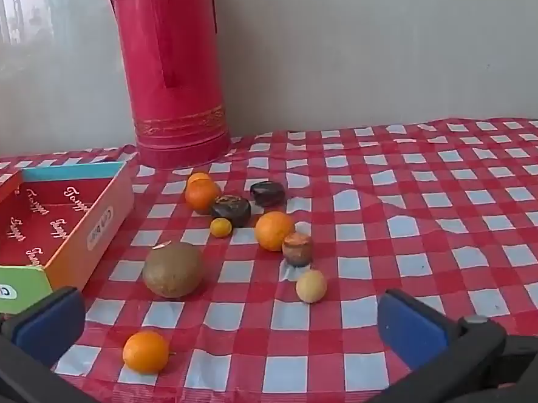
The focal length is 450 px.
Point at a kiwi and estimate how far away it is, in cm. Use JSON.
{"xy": [175, 264], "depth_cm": 37.6}
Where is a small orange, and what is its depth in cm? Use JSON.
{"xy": [144, 352], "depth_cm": 30.1}
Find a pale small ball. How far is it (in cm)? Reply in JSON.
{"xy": [313, 283], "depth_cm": 35.4}
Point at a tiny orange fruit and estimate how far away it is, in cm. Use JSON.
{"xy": [198, 193], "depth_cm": 51.6}
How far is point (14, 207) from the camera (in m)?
0.555
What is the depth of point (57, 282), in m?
0.362
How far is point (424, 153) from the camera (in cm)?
60.6
